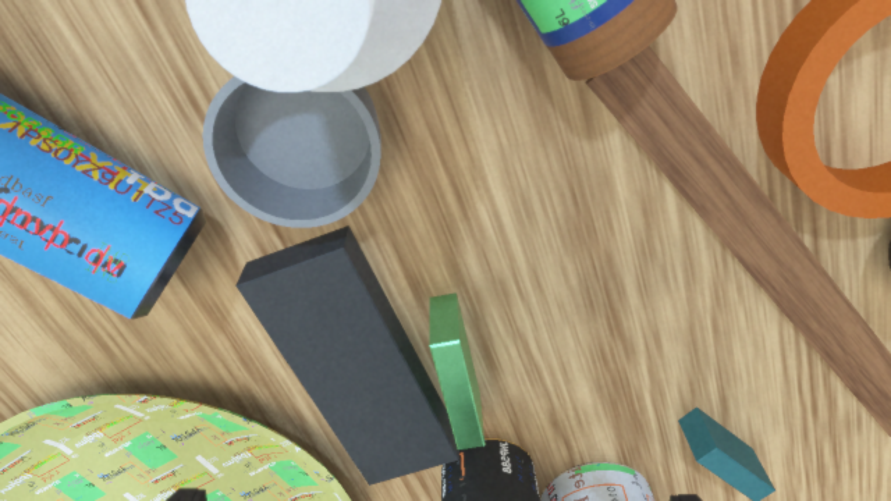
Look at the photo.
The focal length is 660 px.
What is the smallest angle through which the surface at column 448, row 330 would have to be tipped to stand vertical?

0 degrees

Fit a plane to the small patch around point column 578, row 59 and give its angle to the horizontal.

46 degrees

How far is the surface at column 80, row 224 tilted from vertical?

58 degrees

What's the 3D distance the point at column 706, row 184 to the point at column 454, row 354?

0.132 m

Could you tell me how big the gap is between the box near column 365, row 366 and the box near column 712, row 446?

0.121 m

